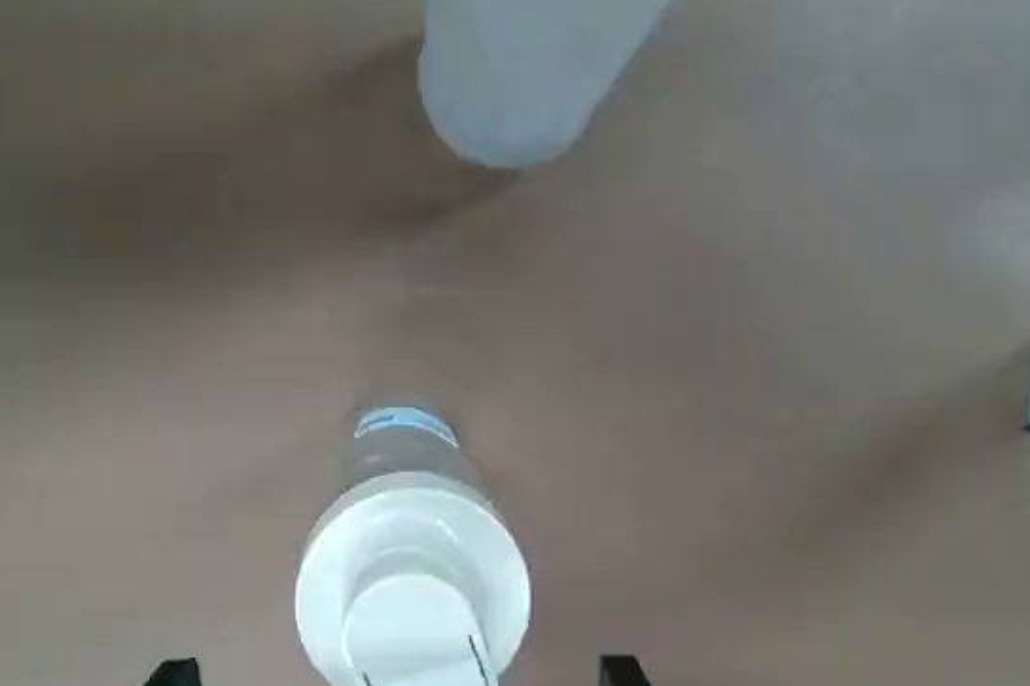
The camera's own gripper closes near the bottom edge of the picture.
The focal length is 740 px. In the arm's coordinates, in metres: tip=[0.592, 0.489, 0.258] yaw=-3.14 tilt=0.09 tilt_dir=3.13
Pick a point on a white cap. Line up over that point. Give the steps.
White cap: at (413, 578)
Where the gripper would land: (407, 667)
Offset right in the image ≈ 0.002 m
Offset up in the image ≈ 0.022 m
Image right, in the arm's axes = (cos(yaw), sin(yaw)) = (cos(-3.14), sin(-3.14)) = (-1.000, -0.002)
Image up, in the arm's axes = (-sin(yaw), cos(yaw)) = (0.002, -1.000)
Move = offset right × image right + offset up × image up = 0.002 × (-1.000, -0.002) + 0.022 × (0.002, -1.000) = (-0.002, -0.022) m
New position = tip + move = (0.592, 0.489) + (-0.002, -0.022) = (0.590, 0.467) m
Distance to move = √((-0.002)² + (-0.022)²) = 0.022 m
Lined up before moving (within 0.02 m)? 0.022 ≥ 0.02, so no
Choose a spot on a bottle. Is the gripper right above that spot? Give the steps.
Bottle: at (531, 33)
Where the gripper would land: (407, 667)
Offset right in the image ≈ 0.044 m
Offset up in the image ≈ 0.163 m
Image right, in the arm's axes = (cos(yaw), sin(yaw)) = (cos(-3.14), sin(-3.14)) = (-1.000, -0.002)
Image up, in the arm's axes = (-sin(yaw), cos(yaw)) = (0.002, -1.000)
Move = offset right × image right + offset up × image up = 0.044 × (-1.000, -0.002) + 0.163 × (0.002, -1.000) = (-0.044, -0.163) m
New position = tip + move = (0.592, 0.489) + (-0.044, -0.163) = (0.548, 0.326) m
Distance to move = √((-0.044)² + (-0.163)²) = 0.169 m
Lined up (within 0.02 m)? 0.169 ≥ 0.02, so no
